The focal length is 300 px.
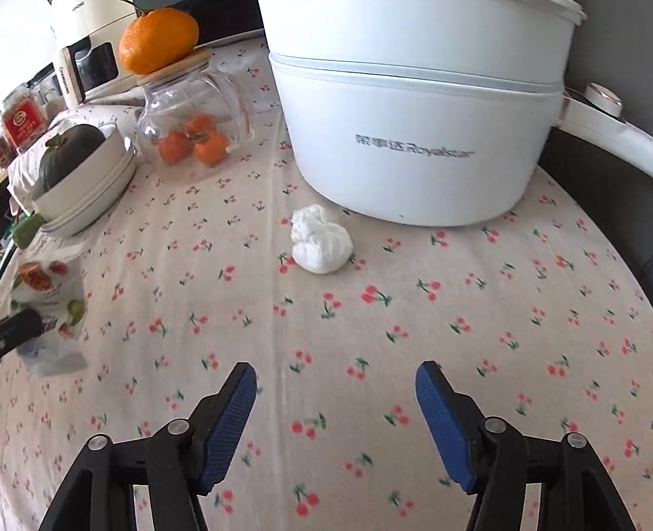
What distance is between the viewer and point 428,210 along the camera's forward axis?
18.4 cm

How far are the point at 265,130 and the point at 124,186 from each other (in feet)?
0.61

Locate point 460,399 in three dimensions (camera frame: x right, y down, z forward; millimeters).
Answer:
(42, 41, 80)

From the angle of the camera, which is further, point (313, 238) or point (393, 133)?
point (313, 238)

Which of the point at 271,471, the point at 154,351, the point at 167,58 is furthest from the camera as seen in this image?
the point at 167,58

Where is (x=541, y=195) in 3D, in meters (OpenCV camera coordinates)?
(0.198, -0.070, 0.222)

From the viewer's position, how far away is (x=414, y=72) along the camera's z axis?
114 millimetres

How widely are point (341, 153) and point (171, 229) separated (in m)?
0.17

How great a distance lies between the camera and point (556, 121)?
0.514 ft

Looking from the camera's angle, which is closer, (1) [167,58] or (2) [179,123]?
(1) [167,58]

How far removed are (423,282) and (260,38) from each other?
1.188 feet

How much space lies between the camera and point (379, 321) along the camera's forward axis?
6.76 inches

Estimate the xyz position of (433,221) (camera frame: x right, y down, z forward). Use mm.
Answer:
(71, -31, 192)

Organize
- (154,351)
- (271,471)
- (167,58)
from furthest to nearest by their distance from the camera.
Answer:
(167,58)
(154,351)
(271,471)

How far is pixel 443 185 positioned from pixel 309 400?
0.14 metres

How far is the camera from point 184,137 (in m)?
0.28

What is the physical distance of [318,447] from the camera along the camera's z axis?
13.2 centimetres

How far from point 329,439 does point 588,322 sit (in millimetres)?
188

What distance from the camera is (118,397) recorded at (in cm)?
15.4

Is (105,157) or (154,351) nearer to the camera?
(154,351)

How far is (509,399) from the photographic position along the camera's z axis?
5.15 inches

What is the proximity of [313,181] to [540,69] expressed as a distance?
0.17m

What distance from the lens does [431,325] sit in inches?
6.51
